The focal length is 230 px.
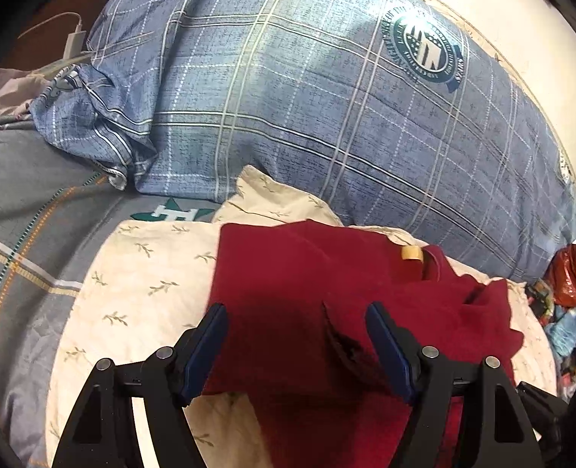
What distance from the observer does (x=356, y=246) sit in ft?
0.78

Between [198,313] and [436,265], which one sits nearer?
[198,313]

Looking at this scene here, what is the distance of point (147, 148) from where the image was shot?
0.25 metres

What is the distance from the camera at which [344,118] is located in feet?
0.83

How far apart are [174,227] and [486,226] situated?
49.3 cm

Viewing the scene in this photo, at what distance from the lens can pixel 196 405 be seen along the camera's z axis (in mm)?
108

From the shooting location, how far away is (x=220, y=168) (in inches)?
10.89

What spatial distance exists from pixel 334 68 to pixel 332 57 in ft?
0.05

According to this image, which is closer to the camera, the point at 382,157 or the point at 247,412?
the point at 247,412

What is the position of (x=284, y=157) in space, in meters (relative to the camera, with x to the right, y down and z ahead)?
(-0.005, -0.092, 0.269)

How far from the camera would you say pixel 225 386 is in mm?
114

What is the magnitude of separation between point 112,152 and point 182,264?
0.565 feet

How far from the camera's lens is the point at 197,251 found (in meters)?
0.20

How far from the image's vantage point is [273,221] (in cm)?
27.1

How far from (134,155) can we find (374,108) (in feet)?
1.01

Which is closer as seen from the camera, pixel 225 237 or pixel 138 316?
pixel 138 316

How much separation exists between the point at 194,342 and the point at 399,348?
3.12 inches

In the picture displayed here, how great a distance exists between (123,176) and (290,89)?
0.743 feet

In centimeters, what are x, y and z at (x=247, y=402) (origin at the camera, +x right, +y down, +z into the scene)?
(-2.7, 10.8, 12.0)

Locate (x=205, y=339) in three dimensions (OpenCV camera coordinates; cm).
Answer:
(-3.4, 4.2, 8.3)

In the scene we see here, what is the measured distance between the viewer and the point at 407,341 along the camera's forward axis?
77mm

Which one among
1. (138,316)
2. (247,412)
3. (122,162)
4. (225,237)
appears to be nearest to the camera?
(247,412)

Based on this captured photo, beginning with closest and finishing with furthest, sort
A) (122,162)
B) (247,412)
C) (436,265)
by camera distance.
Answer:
(247,412) → (122,162) → (436,265)
